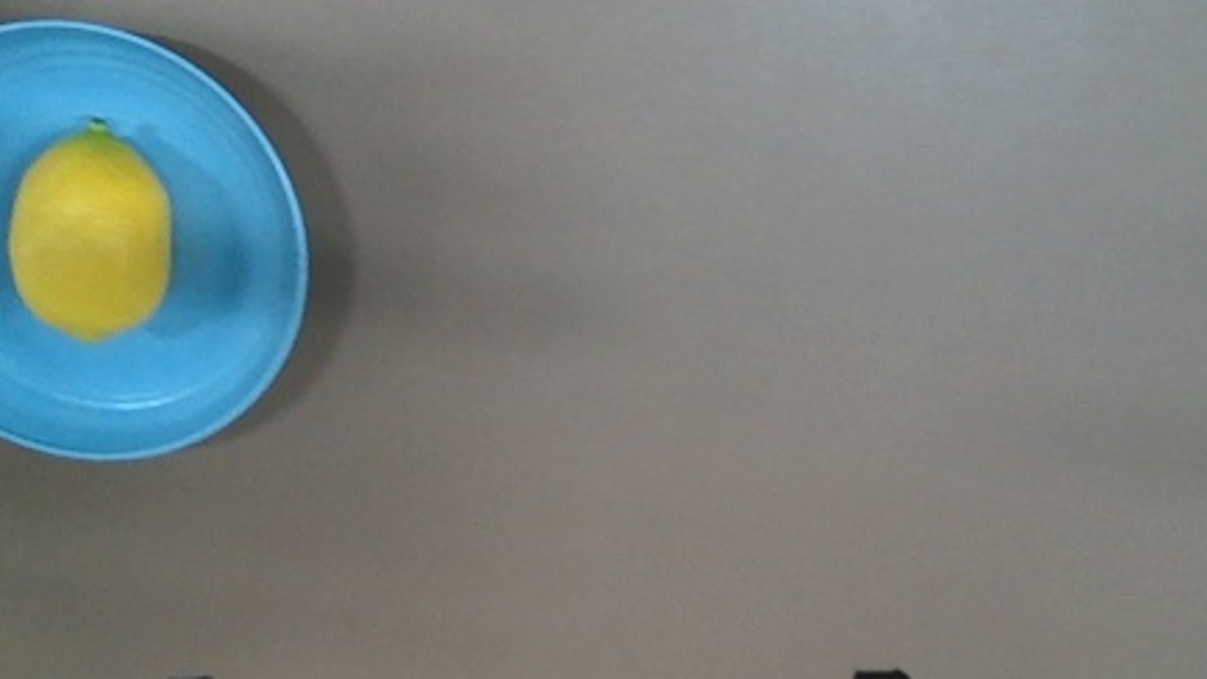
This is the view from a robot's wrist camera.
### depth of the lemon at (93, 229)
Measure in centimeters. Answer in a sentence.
The camera is separated from the lemon at (93, 229) by 43.0cm.

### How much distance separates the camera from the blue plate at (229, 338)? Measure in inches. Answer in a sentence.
The distance from the camera to the blue plate at (229, 338) is 19.4in.

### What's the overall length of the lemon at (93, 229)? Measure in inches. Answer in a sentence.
The true length of the lemon at (93, 229), not its pixel size, is 3.6in.

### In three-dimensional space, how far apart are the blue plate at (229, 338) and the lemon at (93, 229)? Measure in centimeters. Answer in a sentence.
In the real scene, the blue plate at (229, 338) and the lemon at (93, 229) are separated by 8.5cm, point to point.

